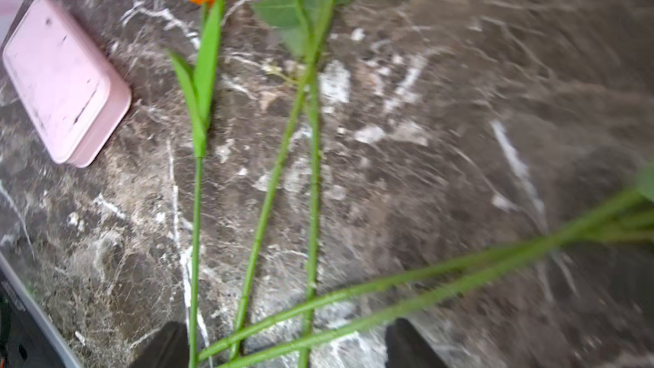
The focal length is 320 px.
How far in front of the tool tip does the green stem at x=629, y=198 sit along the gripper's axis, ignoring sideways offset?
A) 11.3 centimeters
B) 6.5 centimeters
B
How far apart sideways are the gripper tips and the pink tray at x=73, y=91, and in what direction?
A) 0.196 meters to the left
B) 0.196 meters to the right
A
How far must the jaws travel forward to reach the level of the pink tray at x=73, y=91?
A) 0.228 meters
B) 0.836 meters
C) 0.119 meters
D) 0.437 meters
A
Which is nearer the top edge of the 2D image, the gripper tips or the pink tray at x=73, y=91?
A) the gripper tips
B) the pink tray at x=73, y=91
B
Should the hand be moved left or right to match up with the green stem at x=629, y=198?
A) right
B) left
A
